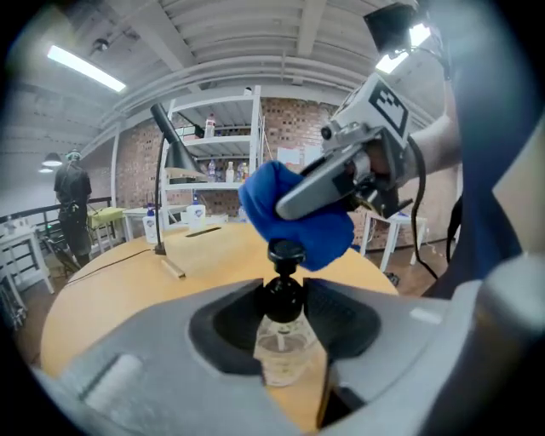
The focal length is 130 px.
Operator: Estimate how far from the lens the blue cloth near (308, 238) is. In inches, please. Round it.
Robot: The blue cloth near (308, 238) is at a depth of 5 in.
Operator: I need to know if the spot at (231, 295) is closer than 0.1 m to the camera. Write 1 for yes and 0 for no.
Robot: 1
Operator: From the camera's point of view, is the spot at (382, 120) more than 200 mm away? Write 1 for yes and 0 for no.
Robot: 0
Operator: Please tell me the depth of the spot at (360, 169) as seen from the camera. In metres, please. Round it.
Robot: Seen from the camera, the spot at (360, 169) lies at a depth of 0.10 m.
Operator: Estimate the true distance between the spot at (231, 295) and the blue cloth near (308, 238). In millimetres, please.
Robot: From the spot at (231, 295) to the blue cloth near (308, 238) it is 81 mm.
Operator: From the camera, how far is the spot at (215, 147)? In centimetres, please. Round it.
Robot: The camera is separated from the spot at (215, 147) by 113 cm.
